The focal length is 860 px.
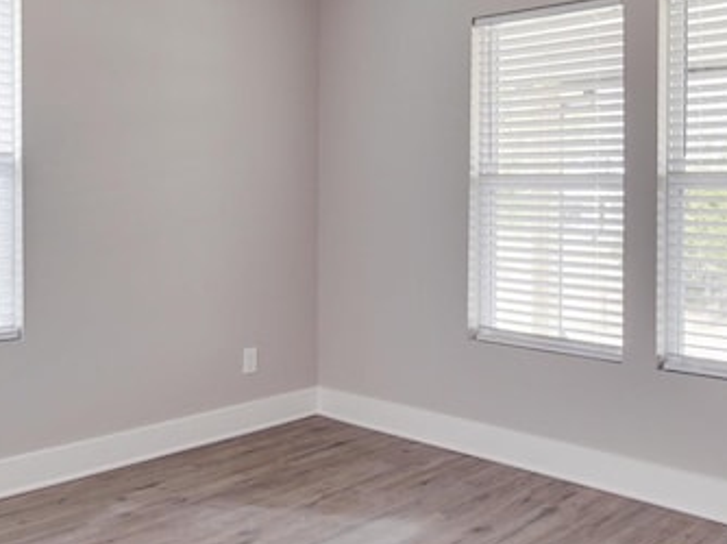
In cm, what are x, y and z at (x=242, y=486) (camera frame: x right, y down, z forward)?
(-51, 91, 382)

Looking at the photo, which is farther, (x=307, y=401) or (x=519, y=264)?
(x=307, y=401)

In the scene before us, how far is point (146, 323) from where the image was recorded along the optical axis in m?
4.18

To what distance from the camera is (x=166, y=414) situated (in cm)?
431

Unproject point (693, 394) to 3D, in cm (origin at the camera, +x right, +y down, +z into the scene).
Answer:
(130, 48, 336)

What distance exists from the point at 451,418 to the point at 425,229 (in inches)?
37.1

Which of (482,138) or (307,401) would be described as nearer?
(482,138)

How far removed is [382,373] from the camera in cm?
462

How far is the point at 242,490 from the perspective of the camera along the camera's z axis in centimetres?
377

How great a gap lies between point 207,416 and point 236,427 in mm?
186

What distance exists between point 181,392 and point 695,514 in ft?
7.94

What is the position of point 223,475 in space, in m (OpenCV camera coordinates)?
(-0.62, 0.90, 3.96)

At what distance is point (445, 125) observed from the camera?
4.20m

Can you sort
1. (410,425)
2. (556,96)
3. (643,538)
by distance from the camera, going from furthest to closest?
(410,425), (556,96), (643,538)

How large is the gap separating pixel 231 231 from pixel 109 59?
1062 mm

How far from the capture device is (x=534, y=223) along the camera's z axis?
3.92m

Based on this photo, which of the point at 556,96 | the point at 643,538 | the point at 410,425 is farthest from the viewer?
the point at 410,425

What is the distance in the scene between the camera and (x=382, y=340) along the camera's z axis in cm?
461

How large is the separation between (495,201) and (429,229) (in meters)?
0.39

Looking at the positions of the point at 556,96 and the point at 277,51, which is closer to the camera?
the point at 556,96

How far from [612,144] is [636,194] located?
0.25 metres

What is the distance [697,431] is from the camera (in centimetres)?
336

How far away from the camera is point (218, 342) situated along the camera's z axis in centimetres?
448
